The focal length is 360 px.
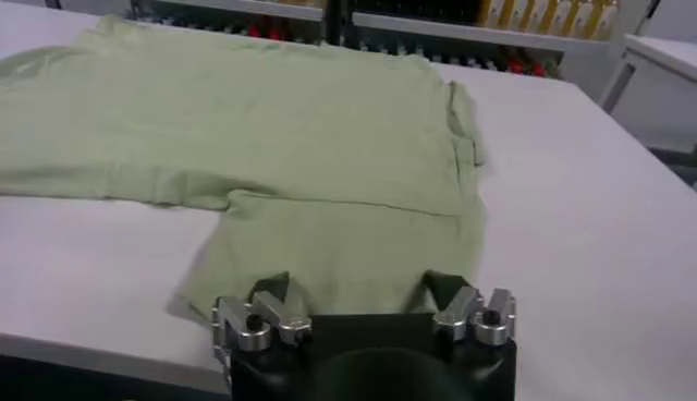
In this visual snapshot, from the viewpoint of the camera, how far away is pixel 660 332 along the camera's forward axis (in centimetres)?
26.2

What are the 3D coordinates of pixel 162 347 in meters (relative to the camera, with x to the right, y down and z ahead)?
(-0.115, 0.086, 0.218)

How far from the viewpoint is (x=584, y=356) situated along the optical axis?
24.2 cm

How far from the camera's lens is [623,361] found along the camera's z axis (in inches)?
9.55

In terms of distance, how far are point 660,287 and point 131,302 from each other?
0.404m

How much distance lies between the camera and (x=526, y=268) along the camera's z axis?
29.7 centimetres

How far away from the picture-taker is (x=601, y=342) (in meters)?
0.252

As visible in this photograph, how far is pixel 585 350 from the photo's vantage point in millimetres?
247

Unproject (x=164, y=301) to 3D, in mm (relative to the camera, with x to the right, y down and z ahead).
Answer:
(-126, 65, 241)

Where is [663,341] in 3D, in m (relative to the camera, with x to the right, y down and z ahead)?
(0.223, 0.098, 0.256)

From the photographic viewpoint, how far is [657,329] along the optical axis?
263 mm

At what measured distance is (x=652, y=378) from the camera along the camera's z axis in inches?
9.23

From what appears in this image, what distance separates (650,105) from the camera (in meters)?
1.952
